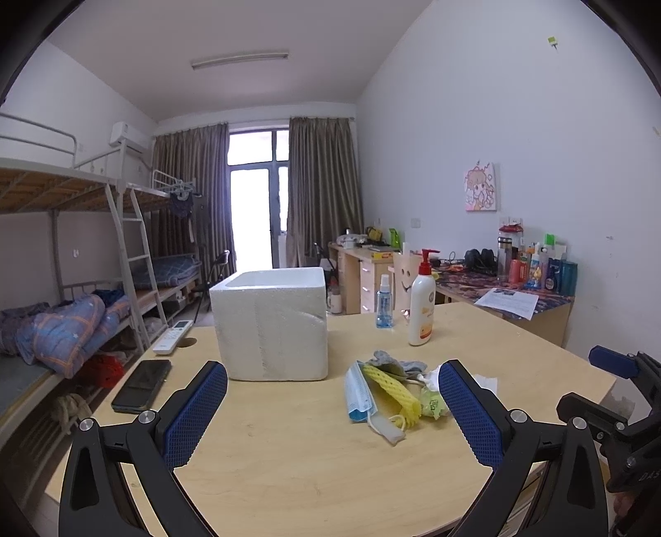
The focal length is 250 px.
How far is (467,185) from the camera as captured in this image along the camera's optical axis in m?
1.433

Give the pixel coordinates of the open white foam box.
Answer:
(271, 326)

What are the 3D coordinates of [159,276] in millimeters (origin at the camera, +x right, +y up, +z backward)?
(-2146, 135, -2635)

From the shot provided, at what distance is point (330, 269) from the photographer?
3.194m

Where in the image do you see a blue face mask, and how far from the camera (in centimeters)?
(358, 394), 31.2 centimeters

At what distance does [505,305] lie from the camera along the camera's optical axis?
0.692 m

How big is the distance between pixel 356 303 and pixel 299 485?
2.615 meters

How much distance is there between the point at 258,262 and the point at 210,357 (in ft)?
11.610

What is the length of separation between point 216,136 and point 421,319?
406.7 centimetres

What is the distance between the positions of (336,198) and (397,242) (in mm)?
1520

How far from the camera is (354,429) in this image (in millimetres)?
286

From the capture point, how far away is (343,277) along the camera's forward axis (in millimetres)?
2811

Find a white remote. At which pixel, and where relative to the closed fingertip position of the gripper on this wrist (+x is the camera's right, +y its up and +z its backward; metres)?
(173, 337), offset (-0.374, -0.082, -0.377)

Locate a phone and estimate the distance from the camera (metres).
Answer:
(142,385), 0.322 metres

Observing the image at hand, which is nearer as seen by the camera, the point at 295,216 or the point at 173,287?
the point at 173,287

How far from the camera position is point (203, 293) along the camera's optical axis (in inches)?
109.47

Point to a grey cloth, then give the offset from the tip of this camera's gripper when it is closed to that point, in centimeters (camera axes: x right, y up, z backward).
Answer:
(396,362), offset (8.7, -6.7, -20.0)

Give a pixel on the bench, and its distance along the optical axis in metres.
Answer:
[288, 454], 0.243 metres

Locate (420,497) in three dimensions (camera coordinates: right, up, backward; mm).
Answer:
(85, -203, -172)

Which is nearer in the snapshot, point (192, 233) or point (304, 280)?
point (304, 280)

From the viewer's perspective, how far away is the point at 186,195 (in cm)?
246.9

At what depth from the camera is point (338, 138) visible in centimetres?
348.1
